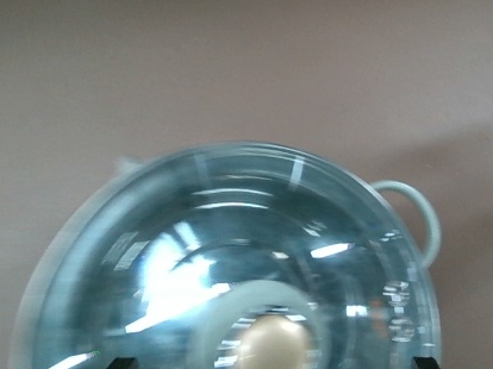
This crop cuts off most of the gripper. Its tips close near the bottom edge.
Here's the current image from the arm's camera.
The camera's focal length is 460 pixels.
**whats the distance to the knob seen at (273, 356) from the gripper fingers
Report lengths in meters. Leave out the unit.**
0.044

